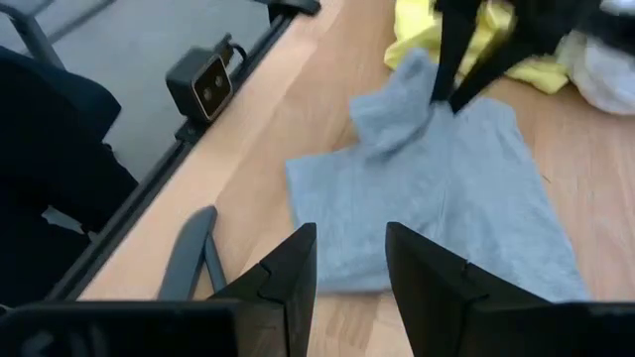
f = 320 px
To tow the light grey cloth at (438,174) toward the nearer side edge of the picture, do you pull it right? yes
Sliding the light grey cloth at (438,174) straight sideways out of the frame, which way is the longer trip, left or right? left
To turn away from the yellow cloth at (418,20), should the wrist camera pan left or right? left
